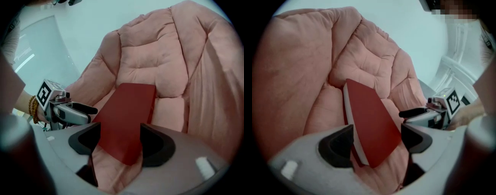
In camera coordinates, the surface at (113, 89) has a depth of 356 millimetres.
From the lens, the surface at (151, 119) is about 153 millimetres away.
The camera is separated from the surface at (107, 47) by 320 millimetres.
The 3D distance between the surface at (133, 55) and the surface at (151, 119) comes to 324 millimetres.
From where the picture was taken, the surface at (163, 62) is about 187 millimetres away.
